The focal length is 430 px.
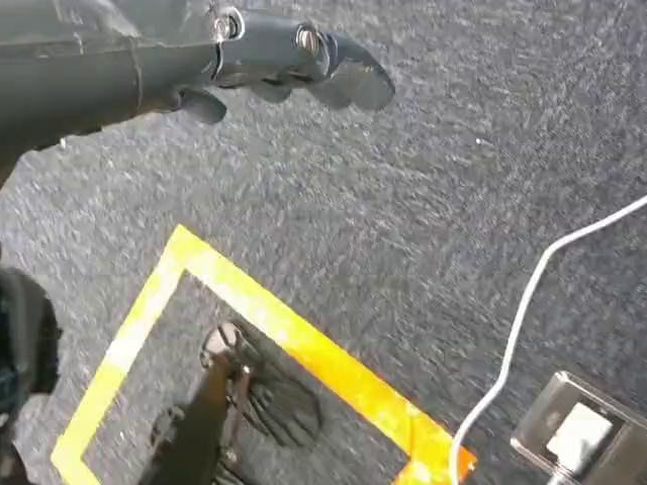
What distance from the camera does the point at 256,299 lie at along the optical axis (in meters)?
0.831

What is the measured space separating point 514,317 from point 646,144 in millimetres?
314

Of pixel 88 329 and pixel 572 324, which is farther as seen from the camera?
pixel 88 329

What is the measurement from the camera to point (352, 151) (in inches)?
30.98

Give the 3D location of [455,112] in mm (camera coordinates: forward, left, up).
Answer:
(744, -219, 218)

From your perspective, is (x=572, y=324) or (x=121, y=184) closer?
(x=572, y=324)

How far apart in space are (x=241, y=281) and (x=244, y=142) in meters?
0.273

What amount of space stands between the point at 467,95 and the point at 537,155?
14.8 centimetres

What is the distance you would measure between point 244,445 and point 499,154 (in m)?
0.691

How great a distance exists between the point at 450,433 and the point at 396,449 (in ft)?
0.322

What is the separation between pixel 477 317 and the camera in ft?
2.329

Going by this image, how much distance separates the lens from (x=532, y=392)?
0.680m

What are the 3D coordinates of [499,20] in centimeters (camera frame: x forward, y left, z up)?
(73.5, -28.9, 36.6)

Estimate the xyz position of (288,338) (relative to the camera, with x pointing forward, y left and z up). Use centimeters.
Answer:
(81.0, 6.7, -18.1)

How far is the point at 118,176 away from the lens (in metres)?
0.931

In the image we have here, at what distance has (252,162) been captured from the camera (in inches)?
33.05

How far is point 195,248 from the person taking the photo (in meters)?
0.872

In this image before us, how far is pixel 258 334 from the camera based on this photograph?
82.7 cm

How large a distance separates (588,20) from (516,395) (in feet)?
1.934

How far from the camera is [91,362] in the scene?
35.98 inches
